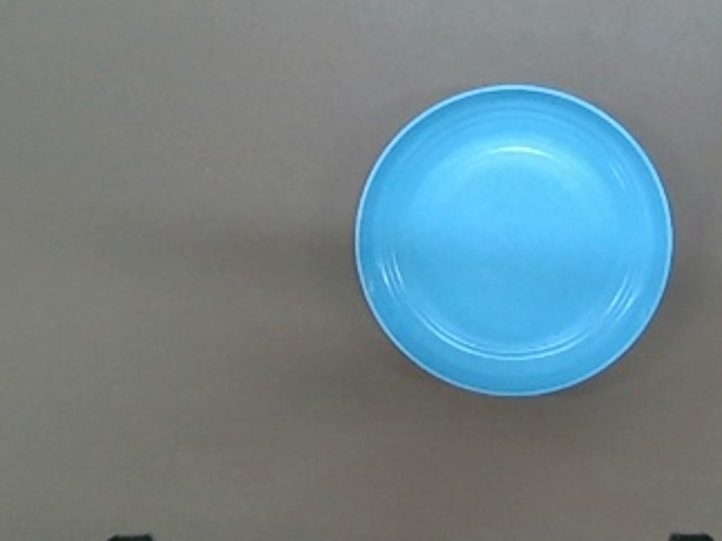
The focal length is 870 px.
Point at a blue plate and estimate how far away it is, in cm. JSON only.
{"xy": [515, 217], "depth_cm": 55.9}
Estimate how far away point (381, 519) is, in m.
0.602
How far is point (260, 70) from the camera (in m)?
0.551
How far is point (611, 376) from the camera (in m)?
0.579
